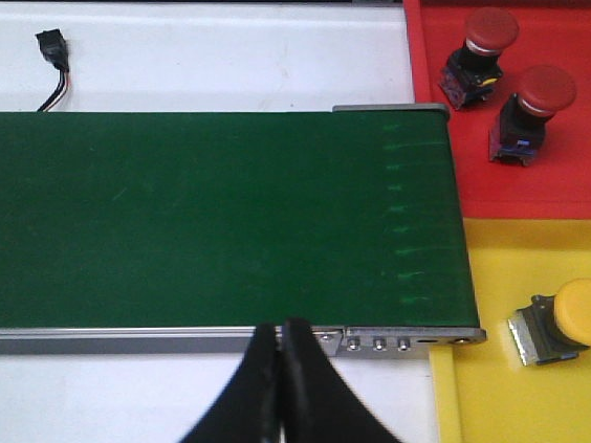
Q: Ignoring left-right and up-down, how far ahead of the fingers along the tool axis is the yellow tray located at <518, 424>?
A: That'd be 16.7 centimeters.
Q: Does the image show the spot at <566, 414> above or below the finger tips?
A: The spot at <566, 414> appears below the finger tips in the image.
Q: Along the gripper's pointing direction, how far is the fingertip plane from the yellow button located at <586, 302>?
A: Approx. 15.6 centimeters.
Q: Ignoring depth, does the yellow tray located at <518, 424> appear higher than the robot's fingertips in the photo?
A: Nope.
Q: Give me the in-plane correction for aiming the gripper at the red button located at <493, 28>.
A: I'd say 14.8 centimeters to the right and 6.9 centimeters up.
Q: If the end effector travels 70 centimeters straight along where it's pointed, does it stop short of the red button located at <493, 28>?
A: nope
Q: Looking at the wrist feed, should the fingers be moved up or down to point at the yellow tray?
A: Down, toward the yellow tray.
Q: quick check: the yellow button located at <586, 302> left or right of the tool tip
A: That's right.
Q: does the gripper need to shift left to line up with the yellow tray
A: nope
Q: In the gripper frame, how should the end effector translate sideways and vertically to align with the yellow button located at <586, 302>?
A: To line the gripper up with the yellow button located at <586, 302> in its own frame, it should move 16.5 centimeters to the right and 7.1 centimeters down.
